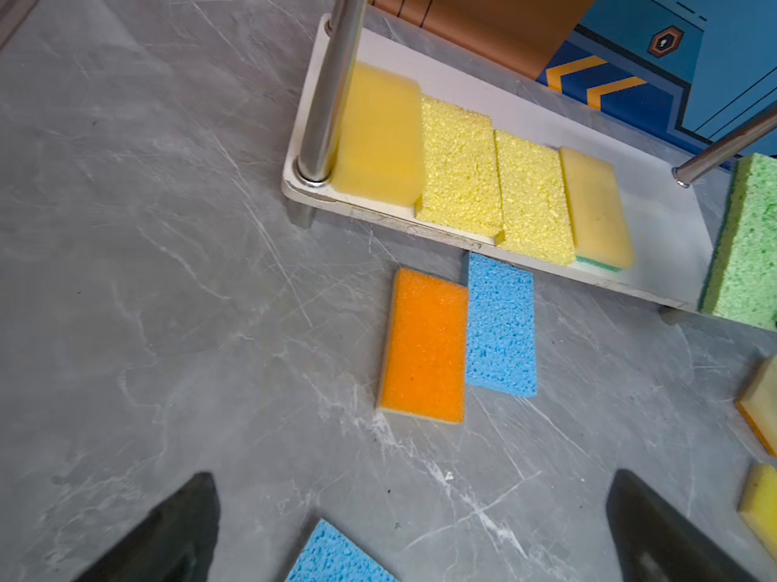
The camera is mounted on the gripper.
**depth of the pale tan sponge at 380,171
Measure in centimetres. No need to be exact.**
about 30 cm

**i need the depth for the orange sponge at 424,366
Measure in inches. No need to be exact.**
about 13 in

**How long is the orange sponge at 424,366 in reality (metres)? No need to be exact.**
about 0.11 m

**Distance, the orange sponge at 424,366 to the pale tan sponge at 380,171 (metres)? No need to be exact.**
about 0.15 m

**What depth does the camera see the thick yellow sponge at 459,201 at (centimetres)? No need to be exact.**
about 33 cm

